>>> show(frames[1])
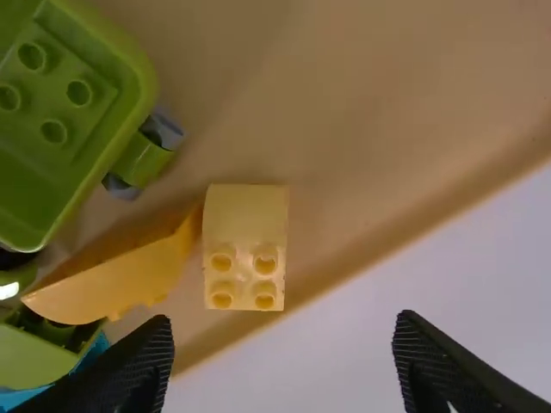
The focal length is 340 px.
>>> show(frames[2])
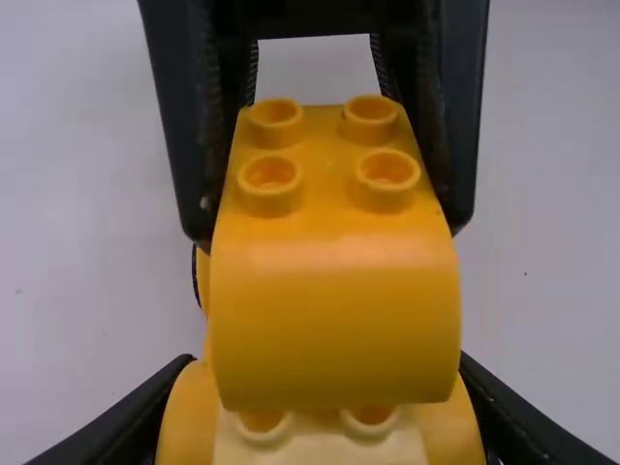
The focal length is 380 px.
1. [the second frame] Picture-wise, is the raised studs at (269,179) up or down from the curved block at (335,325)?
Up.
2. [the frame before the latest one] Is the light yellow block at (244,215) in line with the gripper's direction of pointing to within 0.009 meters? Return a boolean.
False
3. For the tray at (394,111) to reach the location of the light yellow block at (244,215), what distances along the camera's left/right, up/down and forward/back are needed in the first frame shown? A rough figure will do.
0.06 meters to the left; 0.04 meters down; 0.00 meters back.
